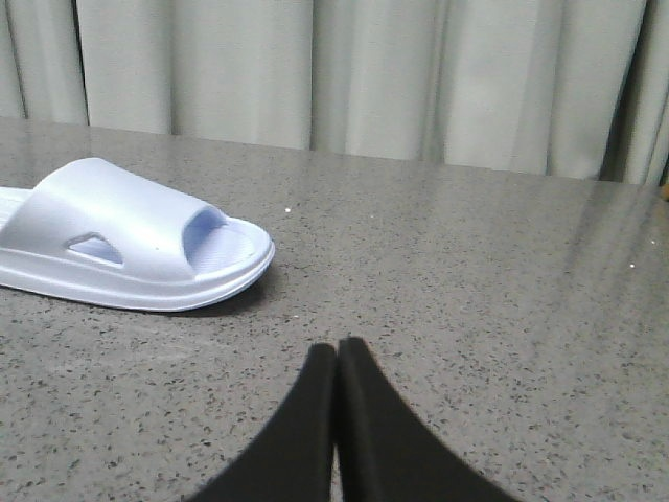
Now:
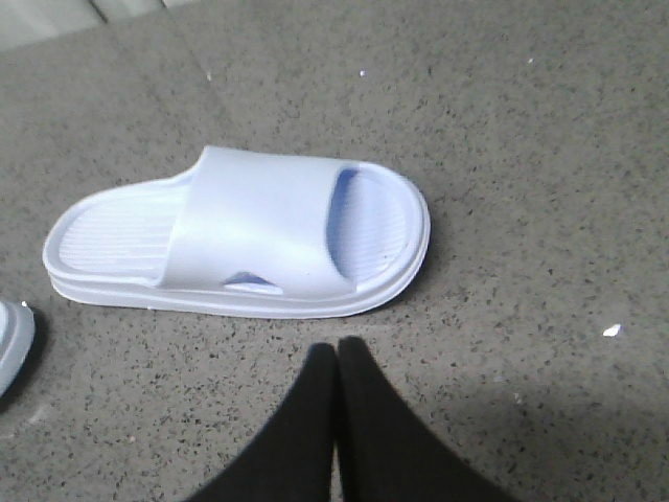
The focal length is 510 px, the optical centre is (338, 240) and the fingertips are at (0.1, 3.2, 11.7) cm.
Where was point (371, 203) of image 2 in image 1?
[227, 243]
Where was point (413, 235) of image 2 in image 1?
[259, 251]
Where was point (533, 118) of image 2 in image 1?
[367, 241]
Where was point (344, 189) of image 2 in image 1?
[207, 234]
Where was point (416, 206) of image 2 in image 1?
[266, 240]
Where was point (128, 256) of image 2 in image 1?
out of view
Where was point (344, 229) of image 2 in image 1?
[199, 251]
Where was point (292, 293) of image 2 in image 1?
[132, 268]
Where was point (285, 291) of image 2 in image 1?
[127, 264]
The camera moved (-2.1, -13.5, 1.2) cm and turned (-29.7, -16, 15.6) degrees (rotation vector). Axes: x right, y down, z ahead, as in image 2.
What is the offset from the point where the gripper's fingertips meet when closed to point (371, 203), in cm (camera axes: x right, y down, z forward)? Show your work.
Match in image 1: (227, 243)
Lens distortion: small
Corrected for the turn = (227, 243) rotated by (29.7, 16, -15.6) degrees = (334, -27)
Shift in y = -27 − 203 = -230 px
Pixels from centre = -27 − 240 = -267 px
Depth = (focal length × move down − pixels from centre × move ahead) ÷ shift = (510 × (-13.5) − (-267) × 1.2) ÷ (-230) = (-6885 − (-320.4)) ÷ (-230) = -6564.6 ÷ (-230) = 28.5 cm
Right of the camera = (x − centre x) × depth ÷ focal length = (371 − 338) × 28.5 ÷ 510 = 1.8 cm
Down from the camera = (y − centre y) × depth ÷ focal length = (203 − 240) × 28.5 ÷ 510 = -2.1 cm
From the fingertips = (right, down, depth) − fingertips = (1.8, -2.1, 28.5) − (0.1, 3.2, 11.7) = (1.7, -5.3, 16.8) cm
Between the fingers? no
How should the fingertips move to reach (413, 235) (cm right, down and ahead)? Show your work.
Match in image 1: (259, 251)
Lens distortion: small
Corrected for the turn = (259, 251) rotated by (29.7, 16, -15.6) degrees = (370, -30)
Shift in y = -30 − 235 = -265 px
Pixels from centre = -30 − 240 = -270 px
Depth = (focal length × move down − pixels from centre × move ahead) ÷ shift = (510 × (-13.5) − (-270) × 1.2) ÷ (-265) = (-6885 − (-324)) ÷ (-265) = -6561 ÷ (-265) = 24.8 cm
Right of the camera = (x − centre x) × depth ÷ focal length = (413 − 338) × 24.8 ÷ 510 = 3.6 cm
Down from the camera = (y − centre y) × depth ÷ focal length = (235 − 240) × 24.8 ÷ 510 = -0.2 cm
From the fingertips = (right, down, depth) − fingertips = (3.6, -0.2, 24.8) − (0.1, 3.2, 11.7) = (3.5, -3.4, 13.1) cm
Between the fingers? no
